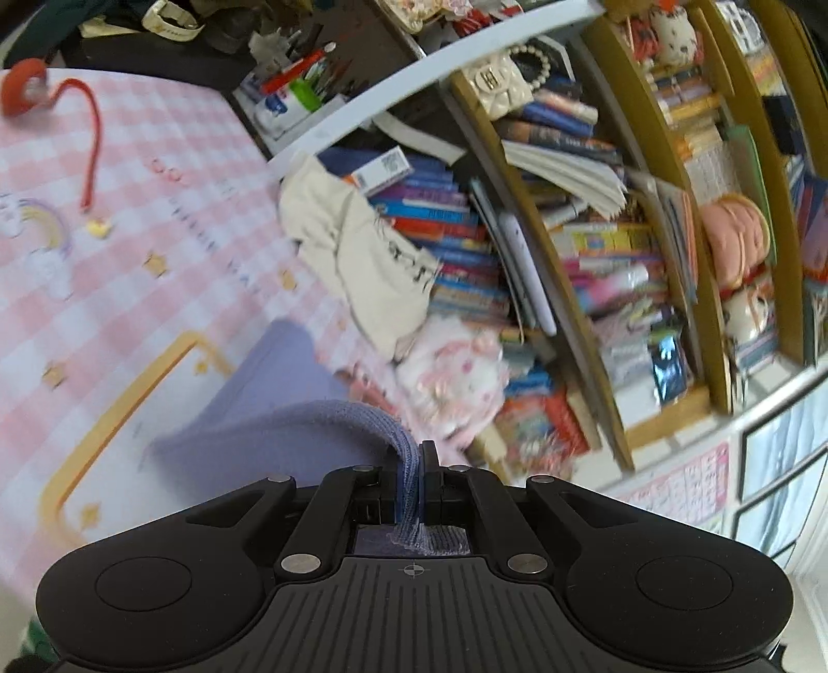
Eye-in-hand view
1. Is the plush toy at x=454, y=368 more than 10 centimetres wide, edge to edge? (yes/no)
yes
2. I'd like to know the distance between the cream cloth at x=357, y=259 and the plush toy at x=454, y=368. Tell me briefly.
Around 23.0 centimetres, point to point.
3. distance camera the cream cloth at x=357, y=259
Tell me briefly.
Its depth is about 57.7 centimetres.
